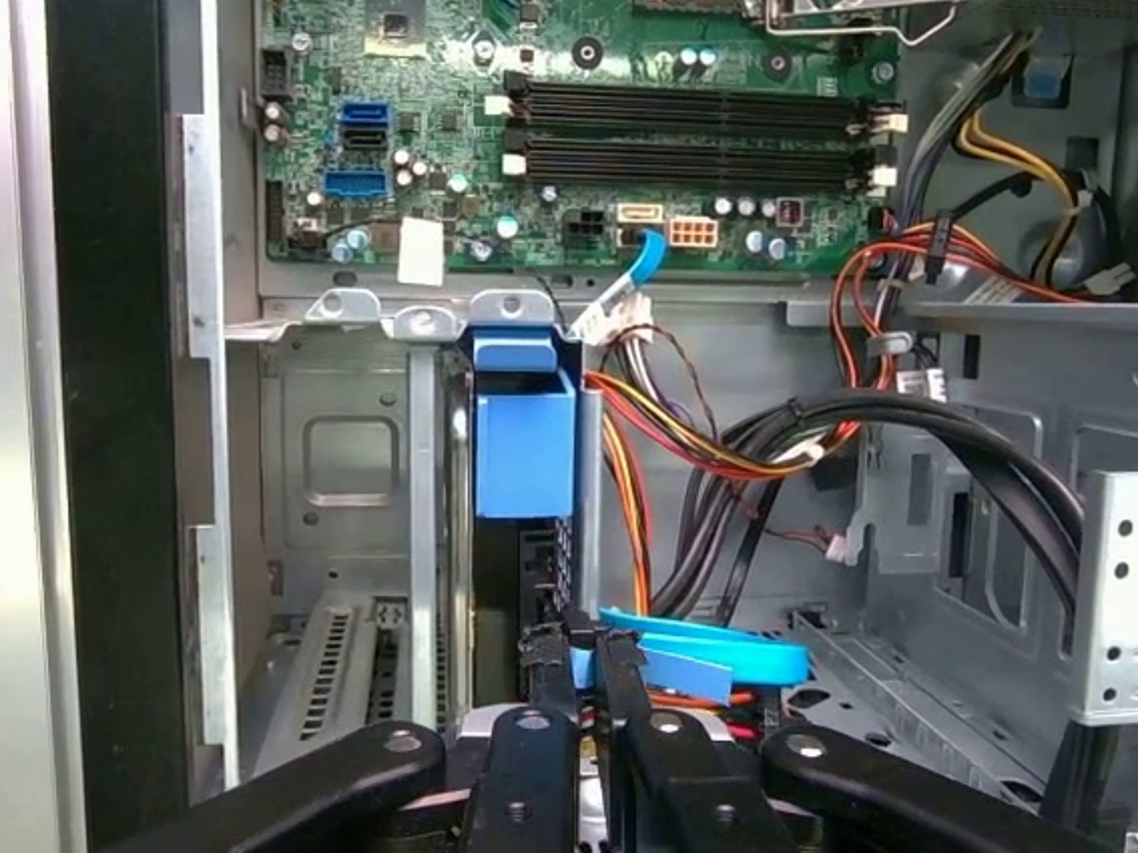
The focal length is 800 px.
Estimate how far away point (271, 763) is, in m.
0.204
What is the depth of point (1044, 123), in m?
0.337
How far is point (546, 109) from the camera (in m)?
0.296
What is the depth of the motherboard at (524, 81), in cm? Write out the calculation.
Real size: about 24.7 cm
Edges: (259, 81), (896, 81)
Size in the image = 896 - 259 = 637 px
Depth = focal length * real size / size in the image = 800 * 24.7 / 637 = 31.0 cm
